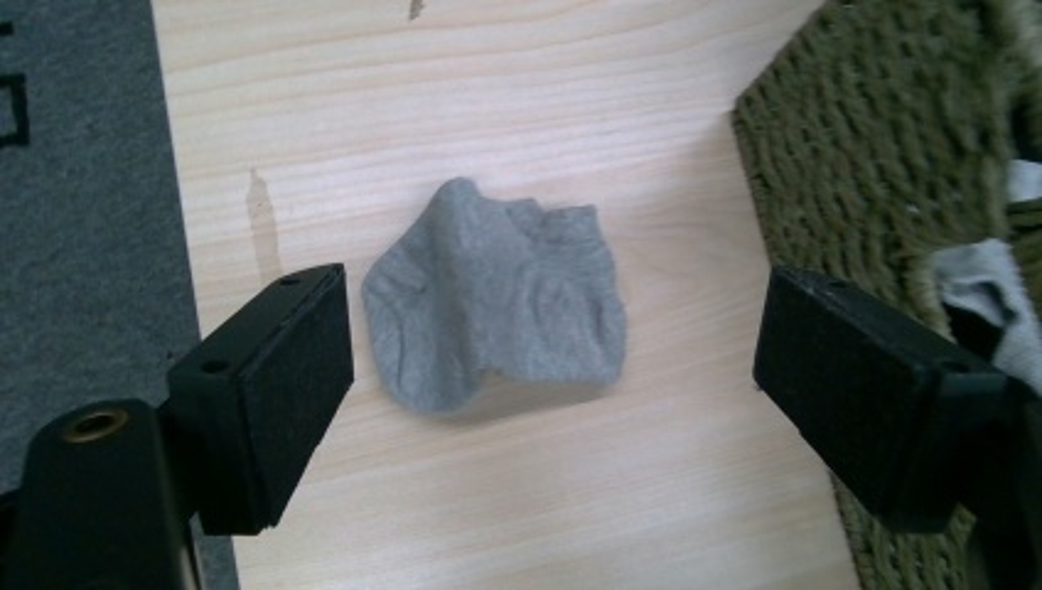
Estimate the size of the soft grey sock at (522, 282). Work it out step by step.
Physical span ~ 10.3 cm
Endpoints: (367, 310), (612, 267)
Span in the image = sqrt((612 - 367)**2 + (310 - 267)**2) = 249 px
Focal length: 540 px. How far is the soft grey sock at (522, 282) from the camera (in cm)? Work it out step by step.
Distance from the camera = focal length * physical span / span in the image = 540 * 10.3 / 249 = 22.3 cm
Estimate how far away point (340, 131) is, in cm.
22.9
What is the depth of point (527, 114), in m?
0.237
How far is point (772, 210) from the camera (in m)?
0.227
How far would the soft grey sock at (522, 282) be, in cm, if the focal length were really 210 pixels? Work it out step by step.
Distance from the camera = focal length * physical span / span in the image = 210 * 10.3 / 249 = 8.7 cm
